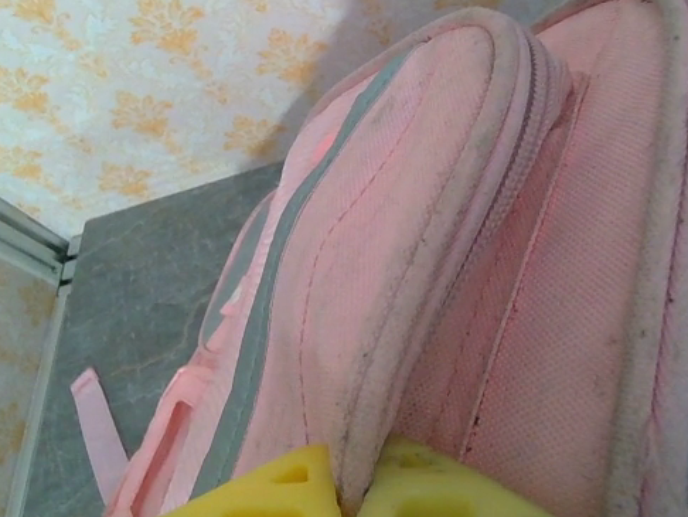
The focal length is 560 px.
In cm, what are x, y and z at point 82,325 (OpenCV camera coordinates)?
(-24.7, 6.3, 52.6)

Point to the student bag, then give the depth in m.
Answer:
(500, 276), 0.098 m

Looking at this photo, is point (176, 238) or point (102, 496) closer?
point (102, 496)

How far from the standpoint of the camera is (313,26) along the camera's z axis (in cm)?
40.6

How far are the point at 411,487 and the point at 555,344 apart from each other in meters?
0.035

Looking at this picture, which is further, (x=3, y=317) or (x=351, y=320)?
(x=3, y=317)

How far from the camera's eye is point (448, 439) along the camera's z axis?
92 millimetres

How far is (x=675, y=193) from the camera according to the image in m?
0.085

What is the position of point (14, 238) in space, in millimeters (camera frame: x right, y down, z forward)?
(-340, -20, 576)

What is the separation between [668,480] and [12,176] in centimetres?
59.4

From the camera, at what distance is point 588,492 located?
7.8cm

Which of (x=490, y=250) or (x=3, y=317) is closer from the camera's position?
(x=490, y=250)

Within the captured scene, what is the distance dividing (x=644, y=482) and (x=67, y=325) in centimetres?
55.4

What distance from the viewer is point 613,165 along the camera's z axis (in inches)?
3.84

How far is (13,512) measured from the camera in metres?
0.474

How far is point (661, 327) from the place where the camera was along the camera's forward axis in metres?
0.080

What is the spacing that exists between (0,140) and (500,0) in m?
0.434

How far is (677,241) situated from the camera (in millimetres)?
83
